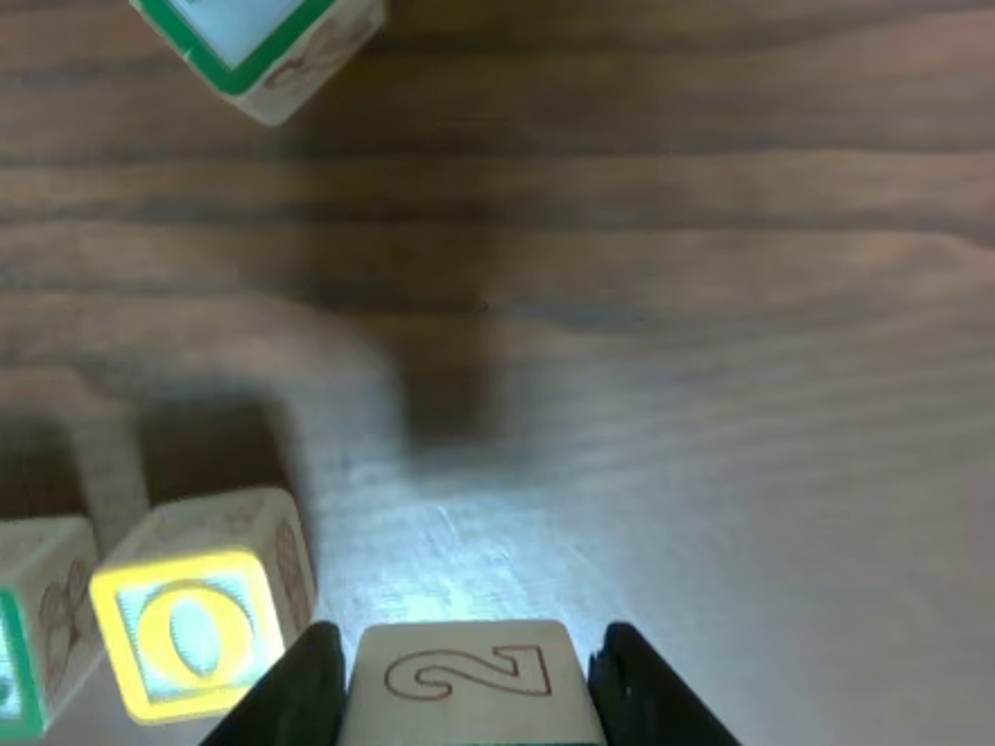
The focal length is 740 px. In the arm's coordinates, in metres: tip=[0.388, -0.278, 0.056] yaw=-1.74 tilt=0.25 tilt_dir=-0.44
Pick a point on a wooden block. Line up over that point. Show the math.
Wooden block: pixel (471, 735)
Spot straight below the gripper: (452, 667)
Gap right in the picture ~ 0.000 m
Gap up in the picture ~ 0.005 m, ignoring height (the point only appears below the landing spot because of the viewpoint)
Picture right, in the arm's axes = (cos(yaw), sin(yaw)) = (cos(-1.74), sin(-1.74)) = (-0.168, -0.986)
Picture up, in the arm's axes = (-sin(yaw), cos(yaw)) = (0.986, -0.168)
Move = gap right * picture right + gap up * picture up = 0.000 * (-0.168, -0.986) + 0.005 * (0.986, -0.168) = (0.005, -0.001) m
Goal = tip + move = (0.388, -0.278) + (0.005, -0.001) = (0.393, -0.279) m
Length of the move = sqrt(0.005**2 + (-0.001)**2) = 0.005 m
Lined up to begin with (within 0.02 m)? 0.005 < 0.02, so yes
